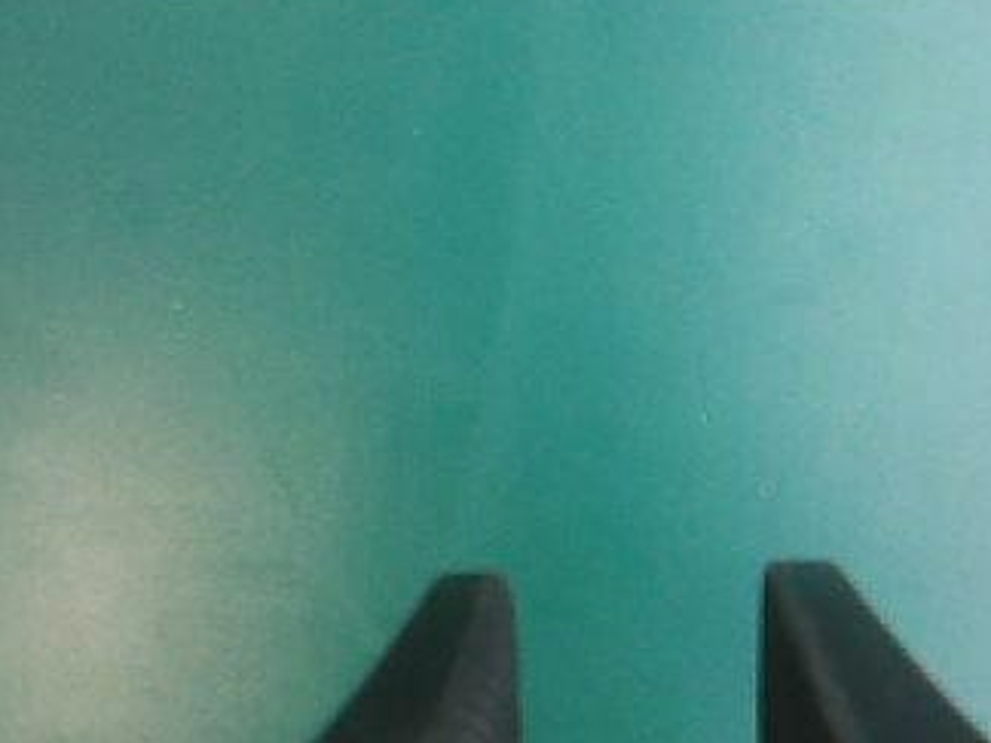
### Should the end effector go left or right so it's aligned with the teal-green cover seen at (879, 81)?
My answer: right.

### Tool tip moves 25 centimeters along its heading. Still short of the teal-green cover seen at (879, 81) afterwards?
Nope

